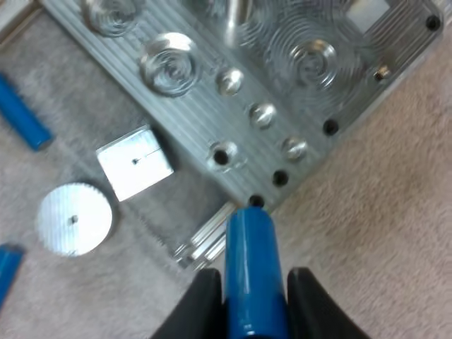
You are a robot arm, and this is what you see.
**In the photo, is the blue cylinder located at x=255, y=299 further right or further left than the round grey metal disc?**
right

**The blue cylinder is where the round grey metal disc needs to go. Does it have to move closer to the camera or farther from the camera?**
closer

**Based on the photo, is the round grey metal disc too wide to grip with fingers that open to 30 millimeters? Reply YES or NO.**
YES

